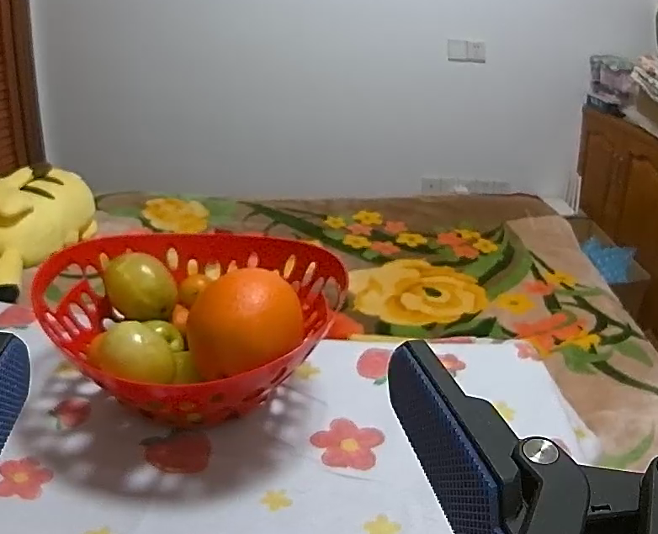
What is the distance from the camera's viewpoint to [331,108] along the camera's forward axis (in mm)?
2144

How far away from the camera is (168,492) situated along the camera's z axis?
318mm

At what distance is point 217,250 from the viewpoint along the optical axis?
0.495 metres

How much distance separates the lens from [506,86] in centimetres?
208.7

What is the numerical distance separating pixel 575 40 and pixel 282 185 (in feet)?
4.968

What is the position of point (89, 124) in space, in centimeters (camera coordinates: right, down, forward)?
(-111.0, -66.5, 217.3)

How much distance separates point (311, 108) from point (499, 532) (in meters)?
2.193

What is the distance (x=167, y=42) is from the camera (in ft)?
6.583

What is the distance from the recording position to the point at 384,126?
2180 mm

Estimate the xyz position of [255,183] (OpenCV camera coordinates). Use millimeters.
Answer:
(-329, -375, 2298)

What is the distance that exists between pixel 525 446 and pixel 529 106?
2.329 meters

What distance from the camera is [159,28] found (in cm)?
197.8

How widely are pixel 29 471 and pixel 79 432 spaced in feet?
0.179

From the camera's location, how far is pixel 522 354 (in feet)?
1.572

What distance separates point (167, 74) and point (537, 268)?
5.621ft

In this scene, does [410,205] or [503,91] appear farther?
[503,91]

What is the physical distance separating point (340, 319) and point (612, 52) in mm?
1932

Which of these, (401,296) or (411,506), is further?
(401,296)

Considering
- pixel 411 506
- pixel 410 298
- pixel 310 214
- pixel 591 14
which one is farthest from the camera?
pixel 591 14

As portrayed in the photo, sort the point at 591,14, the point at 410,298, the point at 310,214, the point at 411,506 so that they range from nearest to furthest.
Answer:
the point at 411,506
the point at 410,298
the point at 310,214
the point at 591,14

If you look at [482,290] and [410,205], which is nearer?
[482,290]

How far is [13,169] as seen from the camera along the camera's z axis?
1189 mm

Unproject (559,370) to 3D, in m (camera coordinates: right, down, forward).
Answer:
(0.423, 0.192, 0.861)
